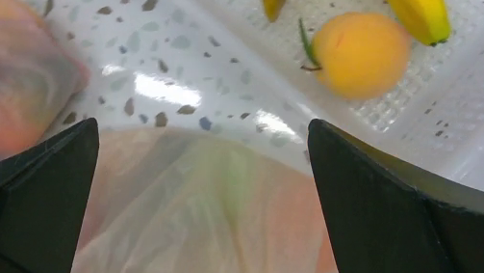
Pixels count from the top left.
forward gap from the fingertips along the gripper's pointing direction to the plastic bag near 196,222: 0.02 m.
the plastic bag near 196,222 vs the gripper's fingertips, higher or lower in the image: Lower.
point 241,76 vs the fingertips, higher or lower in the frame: Higher.
